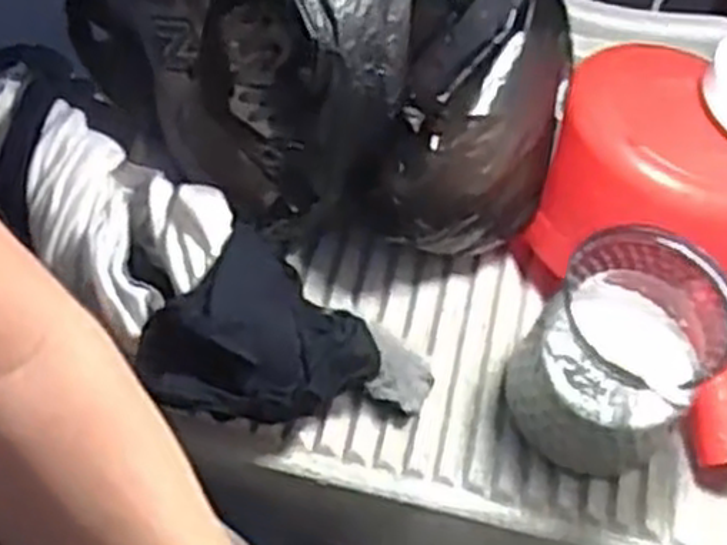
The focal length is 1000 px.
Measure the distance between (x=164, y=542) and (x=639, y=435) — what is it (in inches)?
10.99

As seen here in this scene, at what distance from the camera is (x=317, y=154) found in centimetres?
58.2

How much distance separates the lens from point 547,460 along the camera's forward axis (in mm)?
613

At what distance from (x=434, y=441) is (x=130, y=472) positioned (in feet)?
0.828

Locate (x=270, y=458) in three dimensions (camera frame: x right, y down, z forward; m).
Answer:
(-0.055, 0.110, 0.598)

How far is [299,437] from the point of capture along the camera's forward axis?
606 millimetres

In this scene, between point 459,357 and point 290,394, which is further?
point 459,357

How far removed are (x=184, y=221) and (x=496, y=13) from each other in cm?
21.6

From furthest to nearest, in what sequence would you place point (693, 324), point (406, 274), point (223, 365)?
point (406, 274), point (693, 324), point (223, 365)

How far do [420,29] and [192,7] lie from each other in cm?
15.7

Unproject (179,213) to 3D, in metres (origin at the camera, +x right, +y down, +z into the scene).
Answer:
(-0.105, -0.034, 0.577)

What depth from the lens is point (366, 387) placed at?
1.999ft

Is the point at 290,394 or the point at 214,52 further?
the point at 214,52

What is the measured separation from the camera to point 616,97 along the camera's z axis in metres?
0.627

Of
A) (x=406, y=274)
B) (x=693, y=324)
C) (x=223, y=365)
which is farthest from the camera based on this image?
(x=406, y=274)

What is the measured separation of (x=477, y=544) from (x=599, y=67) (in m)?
0.320

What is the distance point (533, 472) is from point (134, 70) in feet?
1.287

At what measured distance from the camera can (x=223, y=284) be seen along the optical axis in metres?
0.549

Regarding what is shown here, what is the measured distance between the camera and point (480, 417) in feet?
2.068

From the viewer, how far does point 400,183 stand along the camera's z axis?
59.2cm

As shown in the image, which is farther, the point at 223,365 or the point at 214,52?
the point at 214,52

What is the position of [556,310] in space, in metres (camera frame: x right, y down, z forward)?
(0.114, 0.022, 0.588)

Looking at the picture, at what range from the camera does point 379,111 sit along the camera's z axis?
1.904 ft
